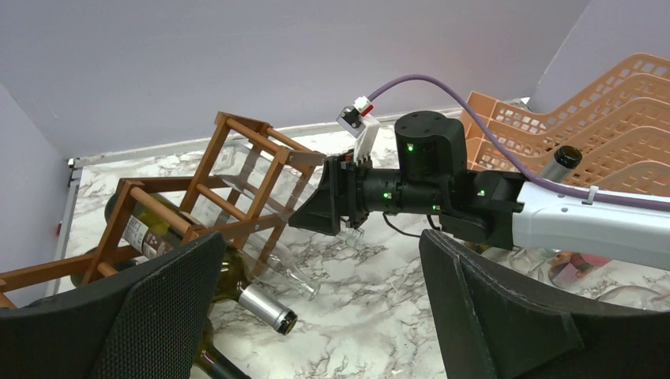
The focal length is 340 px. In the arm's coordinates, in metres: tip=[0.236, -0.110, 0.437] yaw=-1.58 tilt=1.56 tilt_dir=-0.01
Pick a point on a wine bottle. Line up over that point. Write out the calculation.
Wine bottle: at (149, 234)
Going straight down, the gripper lands: below the image
Gap right in the image ≈ -0.199 m
Gap up in the image ≈ 0.145 m
Image right, in the arm's axes = (cos(yaw), sin(yaw)) = (cos(-1.58), sin(-1.58)) = (-0.009, -1.000)
Image up, in the arm's axes = (-sin(yaw), cos(yaw)) = (1.000, -0.009)
Move = gap right × image right + gap up × image up = -0.199 × (-0.009, -1.000) + 0.145 × (1.000, -0.009) = (0.147, 0.198) m
Goal = tip + move = (0.236, -0.110) + (0.147, 0.198) = (0.383, 0.088) m
Distance to move = √(0.147² + 0.198²) = 0.247 m
Already lined up (within 0.02 m)? 0.247 ≥ 0.02, so no
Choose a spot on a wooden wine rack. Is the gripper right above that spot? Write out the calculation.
Wooden wine rack: at (136, 189)
Going straight down, the gripper lands: below the image
Gap right in the image ≈ -0.208 m
Gap up in the image ≈ 0.175 m
Image right, in the arm's axes = (cos(yaw), sin(yaw)) = (cos(-1.58), sin(-1.58)) = (-0.009, -1.000)
Image up, in the arm's axes = (-sin(yaw), cos(yaw)) = (1.000, -0.009)
Move = gap right × image right + gap up × image up = -0.208 × (-0.009, -1.000) + 0.175 × (1.000, -0.009) = (0.177, 0.206) m
Goal = tip + move = (0.236, -0.110) + (0.177, 0.206) = (0.413, 0.096) m
Distance to move = √(0.177² + 0.206²) = 0.272 m
Lined up (within 0.02 m)? 0.272 ≥ 0.02, so no
